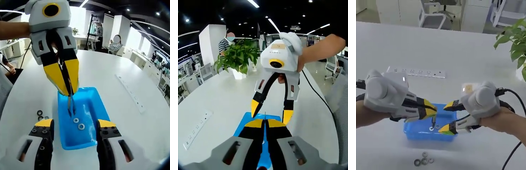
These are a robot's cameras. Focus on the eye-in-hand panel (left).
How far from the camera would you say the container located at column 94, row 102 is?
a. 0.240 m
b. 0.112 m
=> a
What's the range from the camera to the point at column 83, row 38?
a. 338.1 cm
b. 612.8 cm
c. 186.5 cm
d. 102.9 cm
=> c
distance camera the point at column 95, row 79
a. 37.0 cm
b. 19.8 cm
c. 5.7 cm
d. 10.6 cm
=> a
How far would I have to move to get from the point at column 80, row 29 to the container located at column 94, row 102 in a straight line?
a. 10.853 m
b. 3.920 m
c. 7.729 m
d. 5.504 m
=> b
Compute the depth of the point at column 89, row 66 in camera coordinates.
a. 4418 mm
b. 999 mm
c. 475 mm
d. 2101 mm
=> c
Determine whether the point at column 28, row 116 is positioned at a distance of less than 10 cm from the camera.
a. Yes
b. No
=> b
